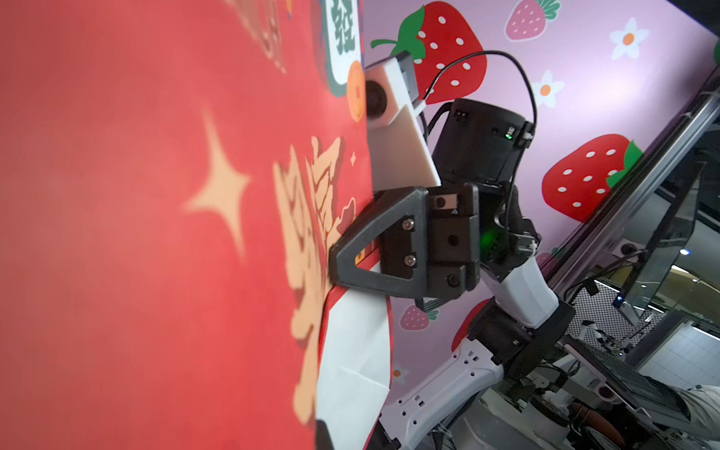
How far back from the lens is pixel [458, 381]?
=> 46.6 centimeters
Find the distance between pixel [556, 112] and pixel [511, 37].
=> 15.0 centimeters
For this image, determine the depth of pixel [603, 152].
=> 66.2 centimeters
Guess how far pixel [556, 112] is from the lens.
=> 65.0 centimeters
